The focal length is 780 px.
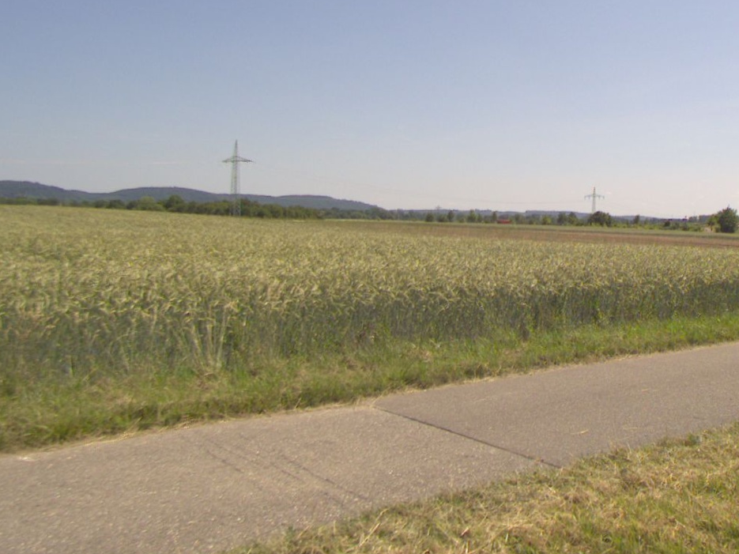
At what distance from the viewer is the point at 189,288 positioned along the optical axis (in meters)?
10.2

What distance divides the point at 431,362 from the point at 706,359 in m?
3.69

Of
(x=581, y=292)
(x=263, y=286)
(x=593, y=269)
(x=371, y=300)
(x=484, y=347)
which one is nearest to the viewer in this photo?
(x=484, y=347)

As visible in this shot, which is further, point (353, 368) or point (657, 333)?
point (657, 333)

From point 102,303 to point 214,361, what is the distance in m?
1.22

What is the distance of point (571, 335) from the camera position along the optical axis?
34.9 feet

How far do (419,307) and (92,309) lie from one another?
14.1 feet

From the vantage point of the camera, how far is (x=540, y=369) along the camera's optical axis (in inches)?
357

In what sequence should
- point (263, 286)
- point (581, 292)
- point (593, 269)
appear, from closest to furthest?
1. point (263, 286)
2. point (581, 292)
3. point (593, 269)

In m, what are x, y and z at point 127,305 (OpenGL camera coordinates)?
(-2.69, -0.30, -9.57)

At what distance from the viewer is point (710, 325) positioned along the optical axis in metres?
11.4

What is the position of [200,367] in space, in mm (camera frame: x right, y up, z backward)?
(-1693, -890, -8554)

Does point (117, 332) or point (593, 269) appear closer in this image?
point (117, 332)

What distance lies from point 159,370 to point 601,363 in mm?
5056

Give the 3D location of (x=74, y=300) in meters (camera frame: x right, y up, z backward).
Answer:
(-3.19, -0.24, -9.39)

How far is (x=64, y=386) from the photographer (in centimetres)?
760

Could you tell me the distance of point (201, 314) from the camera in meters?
9.53

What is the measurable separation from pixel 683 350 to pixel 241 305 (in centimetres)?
592

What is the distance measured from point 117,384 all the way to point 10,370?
1.66 meters

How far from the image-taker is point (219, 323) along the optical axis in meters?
9.89

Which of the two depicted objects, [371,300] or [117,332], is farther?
[371,300]

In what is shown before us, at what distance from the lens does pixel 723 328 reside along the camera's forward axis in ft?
37.6

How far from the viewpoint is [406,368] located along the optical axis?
8.52 meters
